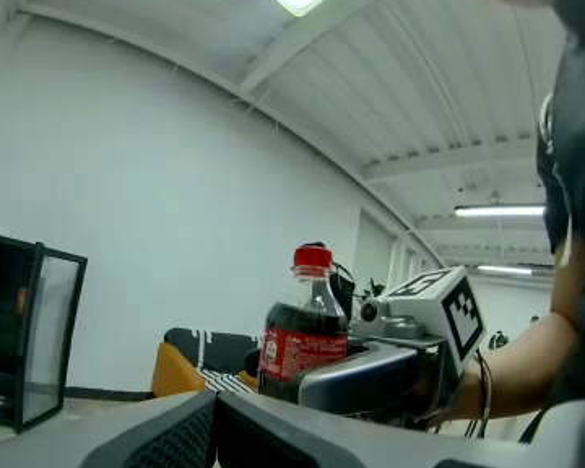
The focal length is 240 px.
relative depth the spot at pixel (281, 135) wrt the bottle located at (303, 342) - 2.30 meters
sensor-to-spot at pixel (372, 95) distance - 2.10 meters
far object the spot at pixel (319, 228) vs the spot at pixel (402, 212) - the spot at pixel (402, 212)
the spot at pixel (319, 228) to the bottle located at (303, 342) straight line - 2.61 meters
